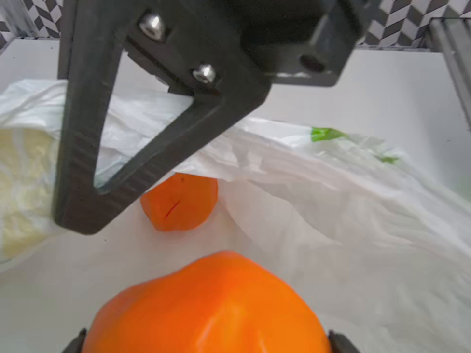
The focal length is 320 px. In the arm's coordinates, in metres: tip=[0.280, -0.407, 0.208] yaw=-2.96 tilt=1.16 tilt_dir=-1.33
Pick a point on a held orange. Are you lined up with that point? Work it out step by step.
Held orange: pixel (208, 340)
Going straight down, the gripper lands at: (191, 342)
Offset right in the image ≈ 0.007 m
Offset up in the image ≈ -0.006 m
Image right, in the arm's axes = (cos(yaw), sin(yaw)) = (cos(-2.96), sin(-2.96)) = (-0.984, -0.181)
Image up, in the arm's axes = (-sin(yaw), cos(yaw)) = (0.181, -0.984)
Move = offset right × image right + offset up × image up = 0.007 × (-0.984, -0.181) + (-0.006) × (0.181, -0.984) = (-0.008, 0.005) m
Goal = tip + move = (0.280, -0.407) + (-0.008, 0.005) = (0.272, -0.402) m
Distance to move = √((-0.008)² + 0.005²) = 0.009 m
Lined up (within 0.02 m)? 0.009 < 0.02, so yes
